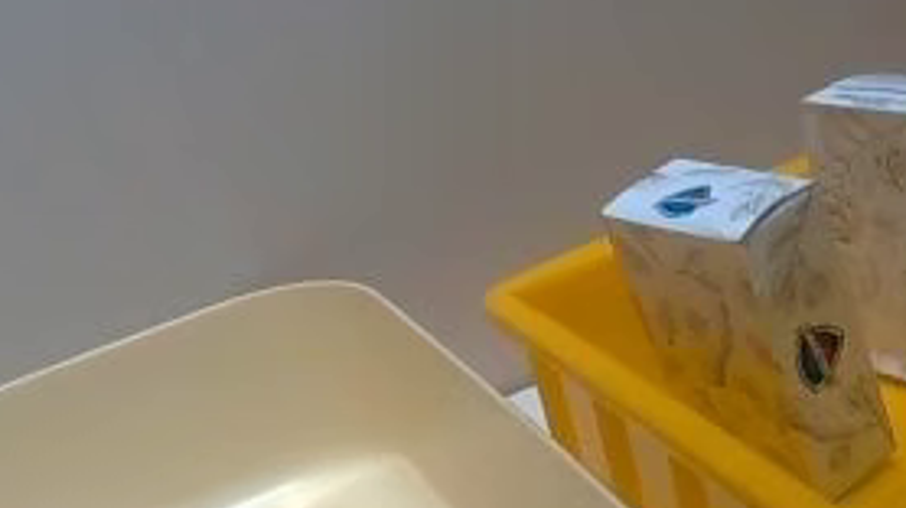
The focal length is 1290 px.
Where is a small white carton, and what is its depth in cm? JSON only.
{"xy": [721, 249], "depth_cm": 34.9}
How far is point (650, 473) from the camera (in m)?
0.36
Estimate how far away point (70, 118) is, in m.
0.44
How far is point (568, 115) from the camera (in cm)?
50.7
